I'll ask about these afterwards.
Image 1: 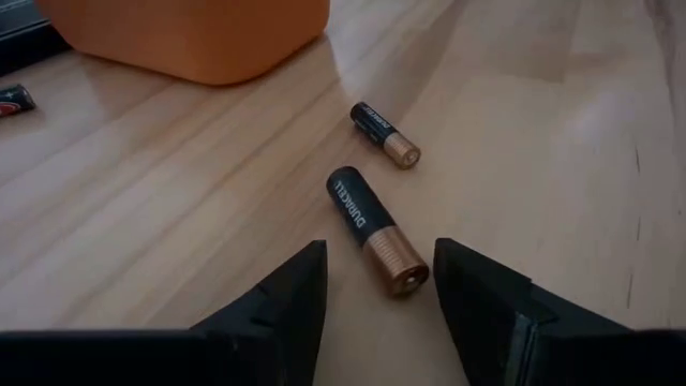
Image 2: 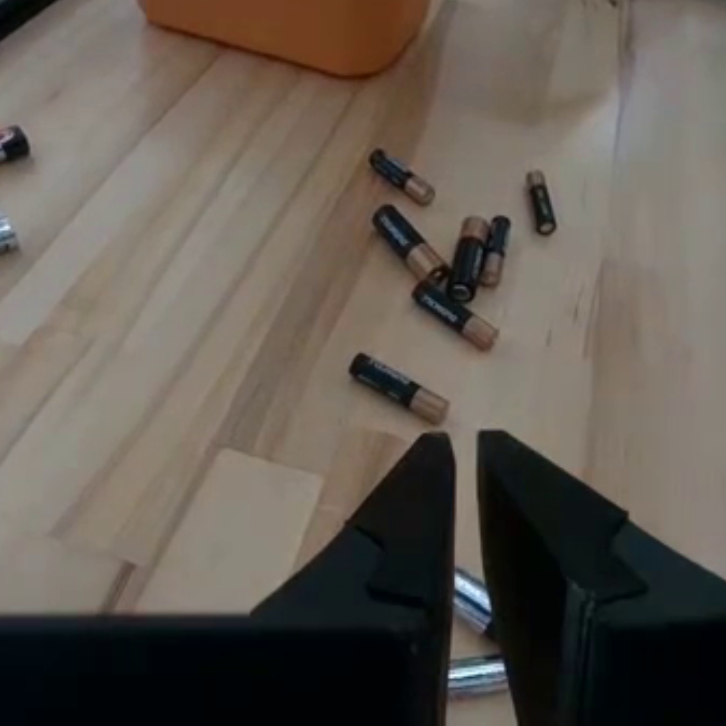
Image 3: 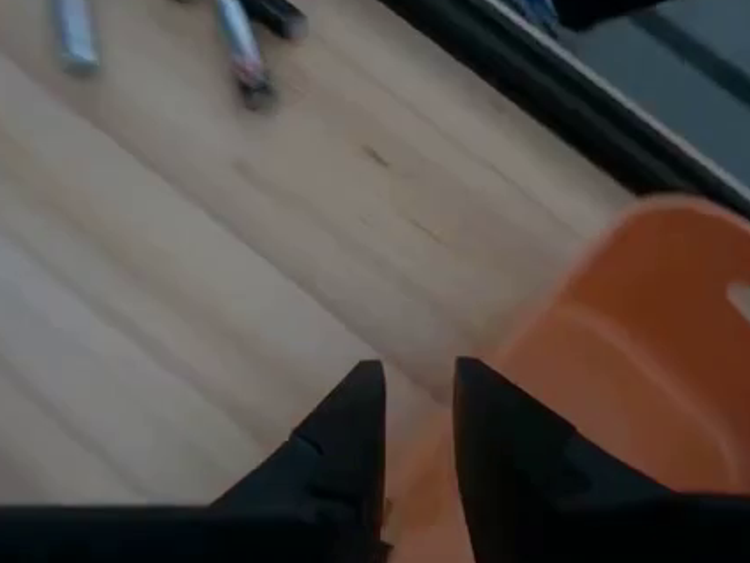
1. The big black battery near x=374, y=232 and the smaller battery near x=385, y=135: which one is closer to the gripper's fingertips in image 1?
big black battery
